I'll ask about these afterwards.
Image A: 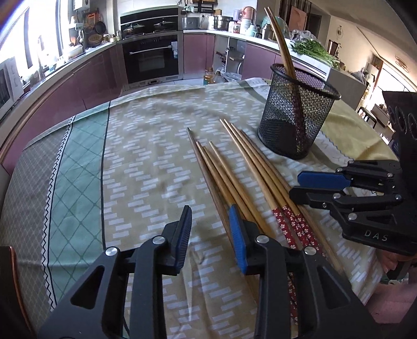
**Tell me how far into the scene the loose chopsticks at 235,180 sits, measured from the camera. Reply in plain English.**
From where the picture was taken, the loose chopsticks at 235,180 are about 15.7 cm away.

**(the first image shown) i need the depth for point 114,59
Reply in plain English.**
Relative to the camera, point 114,59 sits at a depth of 137.5 cm.

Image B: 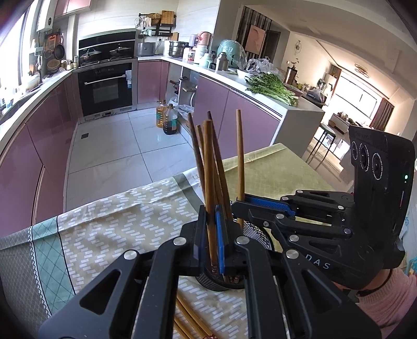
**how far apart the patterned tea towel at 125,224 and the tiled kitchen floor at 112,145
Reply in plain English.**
The Euclidean distance from the patterned tea towel at 125,224 to the tiled kitchen floor at 112,145 measures 151.7 cm.

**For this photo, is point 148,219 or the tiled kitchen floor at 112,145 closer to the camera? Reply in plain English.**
Out of point 148,219 and the tiled kitchen floor at 112,145, closest to the camera is point 148,219.

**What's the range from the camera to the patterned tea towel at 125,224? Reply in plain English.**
The scene depth at the patterned tea towel at 125,224 is 23.6 cm.

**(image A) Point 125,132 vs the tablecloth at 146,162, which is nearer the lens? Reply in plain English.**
Of point 125,132 and the tablecloth at 146,162, the shallower in depth is the tablecloth at 146,162.

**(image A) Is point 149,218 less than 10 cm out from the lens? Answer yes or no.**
No

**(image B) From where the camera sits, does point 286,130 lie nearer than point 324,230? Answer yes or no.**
No

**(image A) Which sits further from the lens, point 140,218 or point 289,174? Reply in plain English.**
Between point 289,174 and point 140,218, the one lying at greater depth is point 289,174.

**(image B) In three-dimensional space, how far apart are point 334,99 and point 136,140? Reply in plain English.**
Measured point to point, point 334,99 and point 136,140 are 702.6 cm apart.

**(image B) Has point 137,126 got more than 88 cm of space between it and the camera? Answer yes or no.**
Yes

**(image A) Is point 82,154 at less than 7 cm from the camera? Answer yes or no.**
No

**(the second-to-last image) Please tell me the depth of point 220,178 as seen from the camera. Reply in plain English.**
The z-distance from the camera to point 220,178 is 15.8 cm.

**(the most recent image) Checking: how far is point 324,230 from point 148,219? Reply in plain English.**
Measured in 3D, the distance from point 324,230 to point 148,219 is 25.6 cm.

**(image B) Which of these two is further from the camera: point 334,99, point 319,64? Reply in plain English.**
Of point 334,99 and point 319,64, the more distant from the viewpoint is point 334,99.

